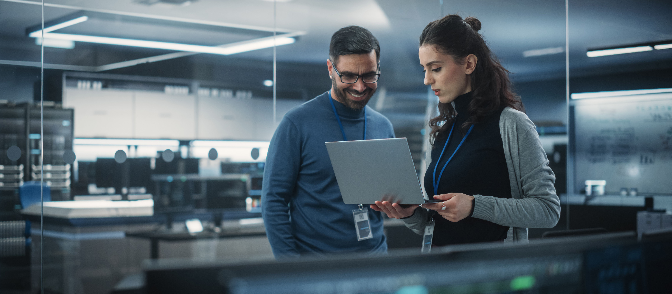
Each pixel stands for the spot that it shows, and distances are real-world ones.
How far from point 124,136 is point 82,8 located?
85cm

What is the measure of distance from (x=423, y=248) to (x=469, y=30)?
2.27 feet

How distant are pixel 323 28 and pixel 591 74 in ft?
6.41

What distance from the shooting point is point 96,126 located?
9.53 feet

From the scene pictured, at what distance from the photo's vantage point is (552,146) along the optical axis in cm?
318

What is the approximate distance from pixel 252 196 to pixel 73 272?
1.25 m

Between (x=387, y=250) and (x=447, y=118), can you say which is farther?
(x=387, y=250)

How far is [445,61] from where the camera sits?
143 cm

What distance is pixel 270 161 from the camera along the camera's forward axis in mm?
1695

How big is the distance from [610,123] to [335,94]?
232 centimetres

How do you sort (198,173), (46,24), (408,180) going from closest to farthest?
(408,180), (46,24), (198,173)

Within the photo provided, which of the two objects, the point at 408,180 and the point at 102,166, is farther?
the point at 102,166

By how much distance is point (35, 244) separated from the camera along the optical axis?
8.83 ft

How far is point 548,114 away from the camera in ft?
10.5

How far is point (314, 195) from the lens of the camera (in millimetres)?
1697

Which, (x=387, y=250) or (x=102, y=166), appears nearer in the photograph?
(x=387, y=250)

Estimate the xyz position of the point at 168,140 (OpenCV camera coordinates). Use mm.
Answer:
(-1187, -45, 3213)

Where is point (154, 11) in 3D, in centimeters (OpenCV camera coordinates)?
(-127, -95, 318)

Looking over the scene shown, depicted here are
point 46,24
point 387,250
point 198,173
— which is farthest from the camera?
point 198,173

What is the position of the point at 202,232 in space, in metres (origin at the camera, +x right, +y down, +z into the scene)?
(-0.97, 0.62, 3.29)

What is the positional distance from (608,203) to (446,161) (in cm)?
229

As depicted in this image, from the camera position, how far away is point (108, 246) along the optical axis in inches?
119

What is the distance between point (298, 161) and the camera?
171cm
